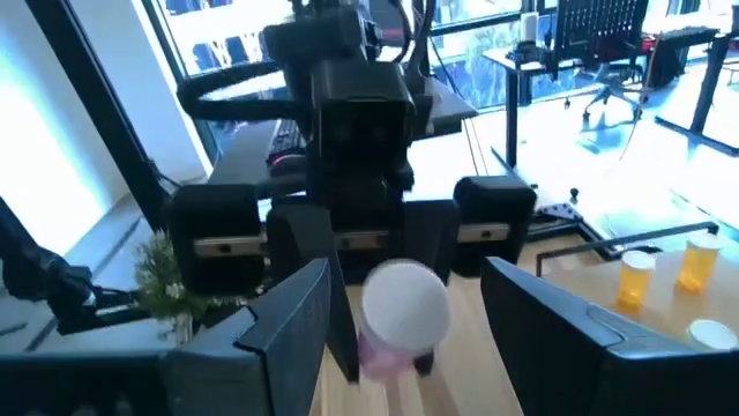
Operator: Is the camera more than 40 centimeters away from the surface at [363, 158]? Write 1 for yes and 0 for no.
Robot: 0
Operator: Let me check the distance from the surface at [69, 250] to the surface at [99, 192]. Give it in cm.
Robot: 53.6 centimeters
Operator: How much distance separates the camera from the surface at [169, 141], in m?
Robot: 3.227 meters
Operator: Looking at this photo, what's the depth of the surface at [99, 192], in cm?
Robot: 309.2 centimeters
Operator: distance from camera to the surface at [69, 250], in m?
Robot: 2.801 meters
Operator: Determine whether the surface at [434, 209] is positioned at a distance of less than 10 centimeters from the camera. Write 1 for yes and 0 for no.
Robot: 0
